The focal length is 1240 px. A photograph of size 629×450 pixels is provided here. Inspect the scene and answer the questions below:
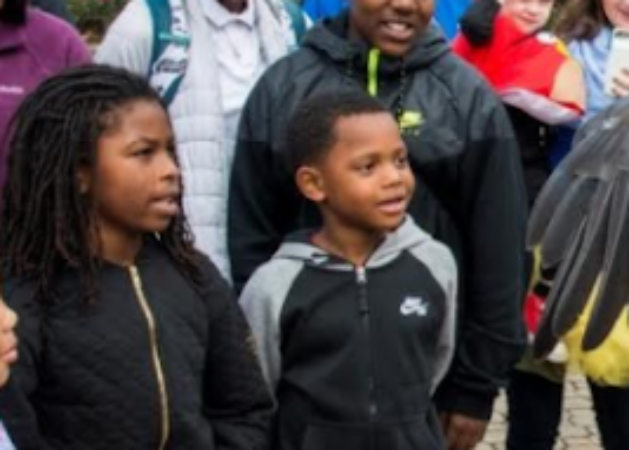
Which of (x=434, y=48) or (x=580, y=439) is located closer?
(x=434, y=48)

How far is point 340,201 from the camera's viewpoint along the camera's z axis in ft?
9.77

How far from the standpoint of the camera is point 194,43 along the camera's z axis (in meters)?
3.46

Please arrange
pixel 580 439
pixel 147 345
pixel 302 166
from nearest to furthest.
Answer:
1. pixel 147 345
2. pixel 302 166
3. pixel 580 439

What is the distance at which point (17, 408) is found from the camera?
2.50 meters

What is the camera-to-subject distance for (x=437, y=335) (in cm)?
314

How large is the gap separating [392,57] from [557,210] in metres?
1.22

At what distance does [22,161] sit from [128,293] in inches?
14.4

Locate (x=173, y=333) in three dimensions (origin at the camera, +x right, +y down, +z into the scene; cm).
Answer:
(-30, 23, 264)

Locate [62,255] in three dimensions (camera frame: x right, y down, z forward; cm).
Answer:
(-52, 6, 260)

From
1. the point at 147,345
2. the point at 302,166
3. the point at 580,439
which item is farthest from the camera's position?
the point at 580,439

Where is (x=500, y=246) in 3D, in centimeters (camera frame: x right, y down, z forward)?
(50, 6, 331)

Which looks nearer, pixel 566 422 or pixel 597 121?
pixel 597 121

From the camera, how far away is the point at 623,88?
4.07m

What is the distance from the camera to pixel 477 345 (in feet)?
10.9

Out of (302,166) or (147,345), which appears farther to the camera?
(302,166)

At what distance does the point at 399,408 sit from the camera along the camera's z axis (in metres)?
3.00

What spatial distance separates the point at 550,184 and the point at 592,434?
407 centimetres

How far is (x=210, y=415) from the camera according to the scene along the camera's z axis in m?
2.80

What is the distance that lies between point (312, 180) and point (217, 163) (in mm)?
477

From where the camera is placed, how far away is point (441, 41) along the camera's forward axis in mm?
3404

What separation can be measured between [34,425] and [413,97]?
1362mm

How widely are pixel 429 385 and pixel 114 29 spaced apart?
1.32m
